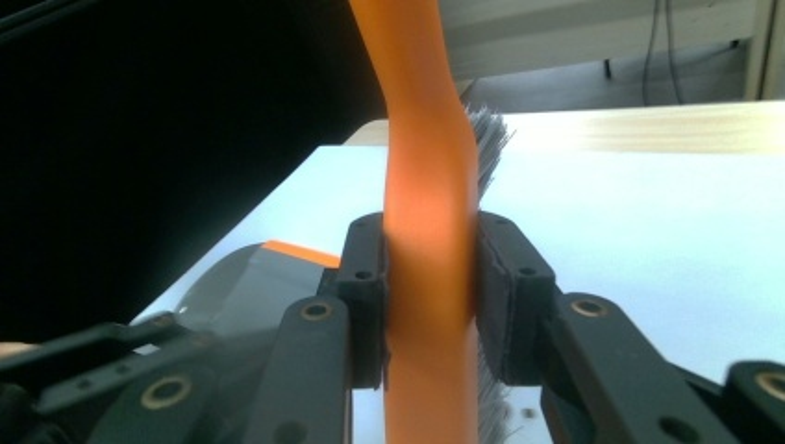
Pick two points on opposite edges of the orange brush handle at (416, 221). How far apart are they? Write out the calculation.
True span ≈ 2.0 cm
Opposite edges: (384, 224), (475, 216)
Apparent span = √((475 − 384)² + (224 − 216)²) = 91 px
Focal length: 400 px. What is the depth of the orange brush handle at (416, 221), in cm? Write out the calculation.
Depth = focal length × true span ÷ apparent span = 400 × 2.0 ÷ 91 = 8.8 cm
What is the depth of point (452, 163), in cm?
8.7
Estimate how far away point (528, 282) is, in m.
0.072
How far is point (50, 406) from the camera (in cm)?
11.3
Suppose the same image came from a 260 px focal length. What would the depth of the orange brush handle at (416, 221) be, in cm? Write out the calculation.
Depth = focal length × true span ÷ apparent span = 260 × 2.0 ÷ 91 = 5.7 cm
